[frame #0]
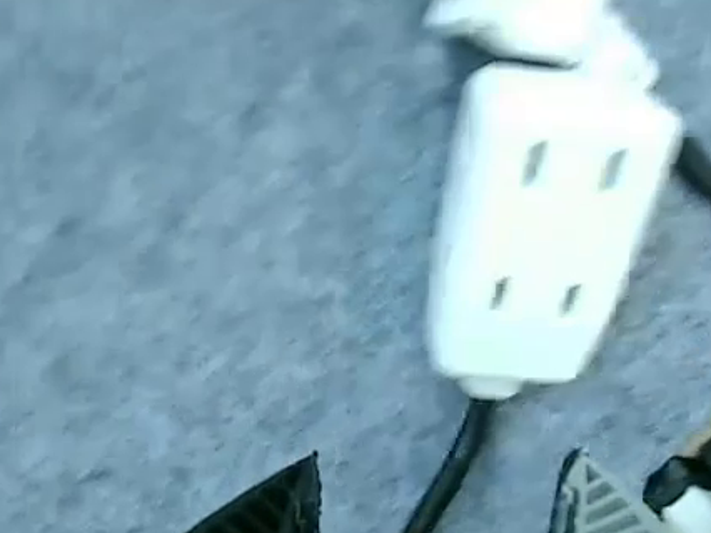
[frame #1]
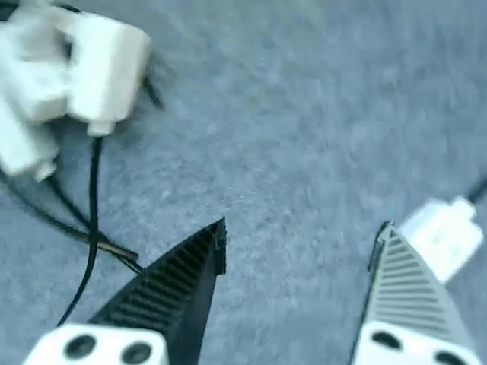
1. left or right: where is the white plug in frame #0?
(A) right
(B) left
A
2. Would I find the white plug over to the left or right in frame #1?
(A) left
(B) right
A
